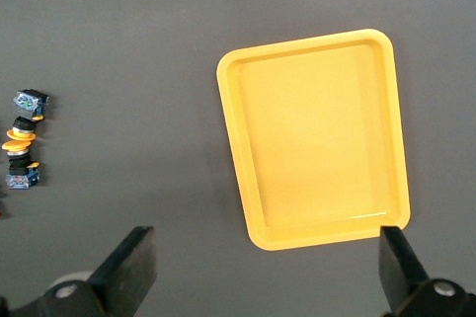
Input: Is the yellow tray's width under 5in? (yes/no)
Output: No
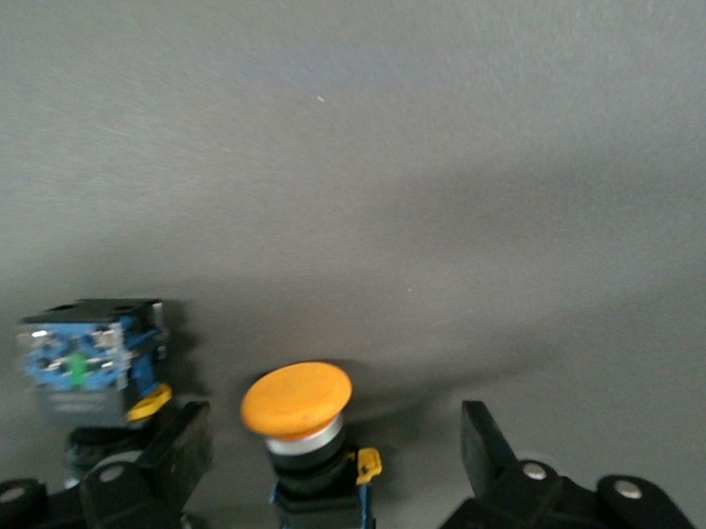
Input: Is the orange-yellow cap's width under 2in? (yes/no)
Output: Yes
